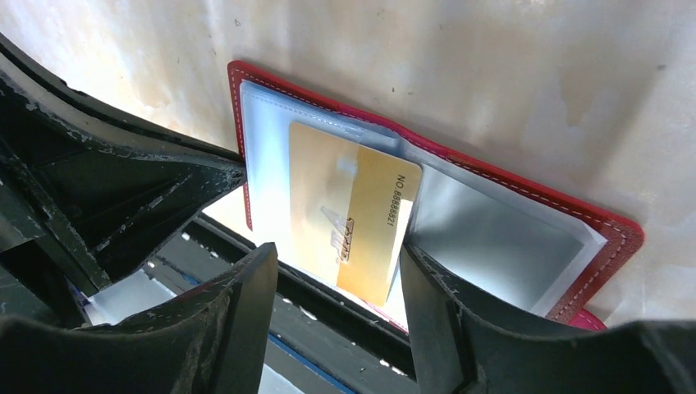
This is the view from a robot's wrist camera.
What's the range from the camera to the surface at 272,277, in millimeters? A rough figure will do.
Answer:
132
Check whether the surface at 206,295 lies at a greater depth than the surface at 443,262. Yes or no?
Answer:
No.
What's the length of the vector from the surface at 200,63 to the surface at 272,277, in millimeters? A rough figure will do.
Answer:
108
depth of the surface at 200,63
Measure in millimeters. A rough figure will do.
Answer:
167
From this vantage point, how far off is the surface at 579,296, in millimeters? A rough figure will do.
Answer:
120
